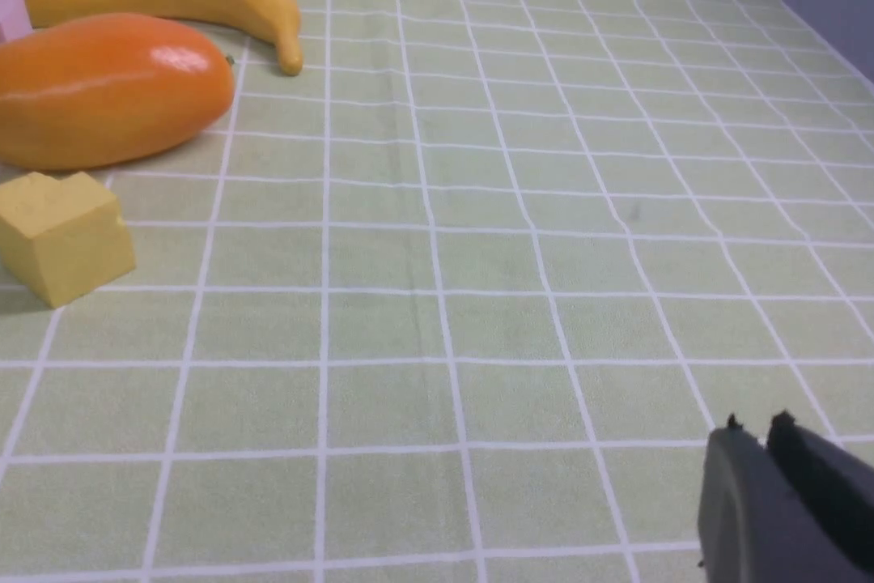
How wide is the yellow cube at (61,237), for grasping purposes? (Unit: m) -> About 0.049 m
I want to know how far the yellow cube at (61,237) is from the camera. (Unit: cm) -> About 26.3 cm
